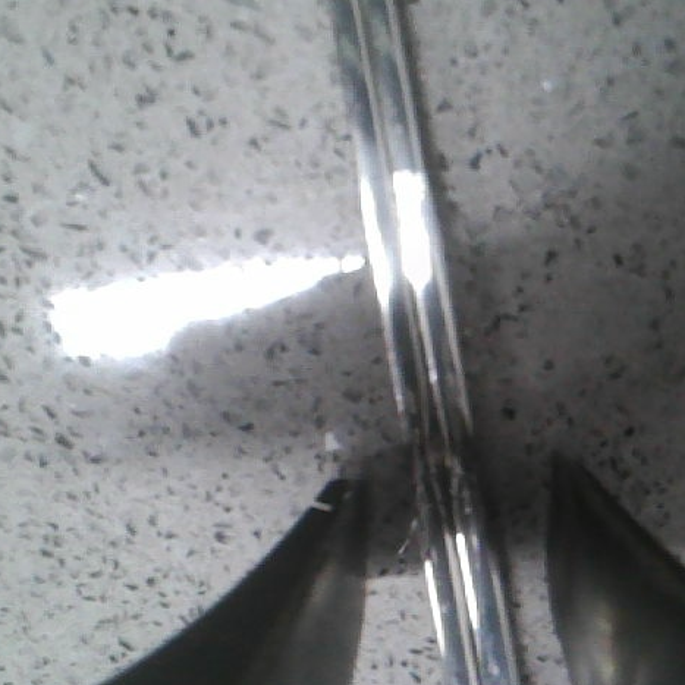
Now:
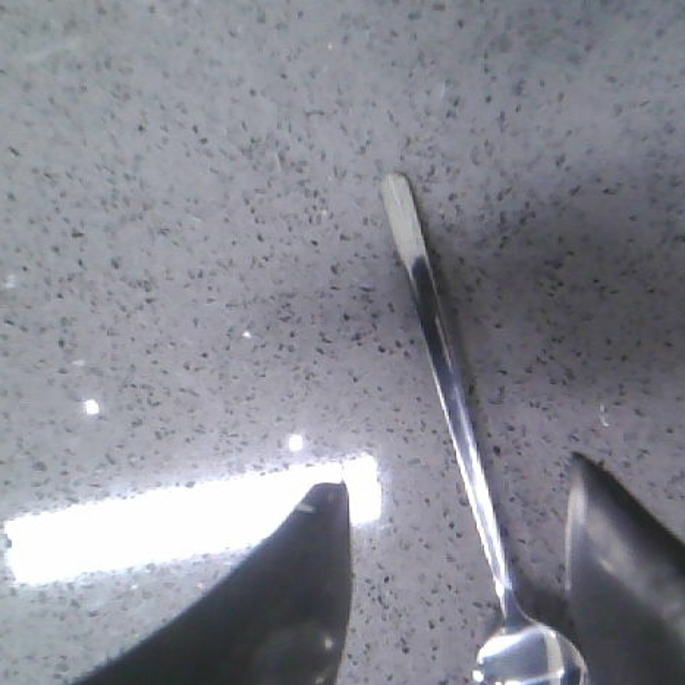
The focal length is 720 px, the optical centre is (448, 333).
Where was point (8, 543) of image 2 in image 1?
out of view
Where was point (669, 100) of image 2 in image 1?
out of view
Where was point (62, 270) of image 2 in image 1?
out of view
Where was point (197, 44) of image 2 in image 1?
out of view
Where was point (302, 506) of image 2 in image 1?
on the gripper
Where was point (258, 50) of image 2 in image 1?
out of view
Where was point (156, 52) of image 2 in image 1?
out of view
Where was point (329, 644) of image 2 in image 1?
on the gripper
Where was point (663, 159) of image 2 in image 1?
out of view
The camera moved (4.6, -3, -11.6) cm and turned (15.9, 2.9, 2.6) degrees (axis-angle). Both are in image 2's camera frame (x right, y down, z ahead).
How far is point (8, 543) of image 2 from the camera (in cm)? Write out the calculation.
In image 1: out of view, so can't triangulate
Estimated depth ≈ 22.2 cm
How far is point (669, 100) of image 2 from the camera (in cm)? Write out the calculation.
In image 1: out of view, so can't triangulate
Estimated depth ≈ 22.6 cm
